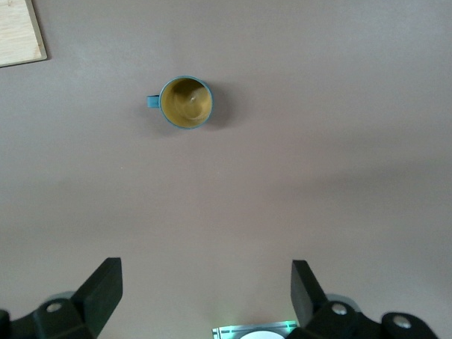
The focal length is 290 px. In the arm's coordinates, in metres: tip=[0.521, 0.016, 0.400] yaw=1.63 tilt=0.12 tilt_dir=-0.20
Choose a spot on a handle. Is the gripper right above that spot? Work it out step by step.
Handle: at (152, 99)
Going straight down, the gripper lands at: (226, 143)
Offset right in the picture ≈ -0.115 m
Offset up in the picture ≈ 0.086 m
Picture right, in the arm's axes = (cos(yaw), sin(yaw)) = (cos(1.63), sin(1.63)) = (-0.059, 0.998)
Picture up, in the arm's axes = (-sin(yaw), cos(yaw)) = (-0.998, -0.059)
Move = offset right * picture right + offset up * picture up = -0.115 * (-0.059, 0.998) + 0.086 * (-0.998, -0.059) = (-0.079, -0.120) m
Goal = tip + move = (0.521, 0.016) + (-0.079, -0.120) = (0.442, -0.104) m
Length of the move = sqrt((-0.079)^2 + (-0.120)^2) = 0.144 m
Lined up (within 0.02 m)? 0.144 >= 0.02, so no
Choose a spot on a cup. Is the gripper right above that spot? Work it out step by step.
Cup: at (184, 101)
Going straight down, the gripper lands at: (226, 143)
Offset right in the picture ≈ -0.078 m
Offset up in the picture ≈ 0.081 m
Picture right, in the arm's axes = (cos(yaw), sin(yaw)) = (cos(1.63), sin(1.63)) = (-0.059, 0.998)
Picture up, in the arm's axes = (-sin(yaw), cos(yaw)) = (-0.998, -0.059)
Move = offset right * picture right + offset up * picture up = -0.078 * (-0.059, 0.998) + 0.081 * (-0.998, -0.059) = (-0.076, -0.083) m
Goal = tip + move = (0.521, 0.016) + (-0.076, -0.083) = (0.445, -0.067) m
Length of the move = sqrt((-0.076)^2 + (-0.083)^2) = 0.113 m
Lined up (within 0.02 m)? 0.113 >= 0.02, so no
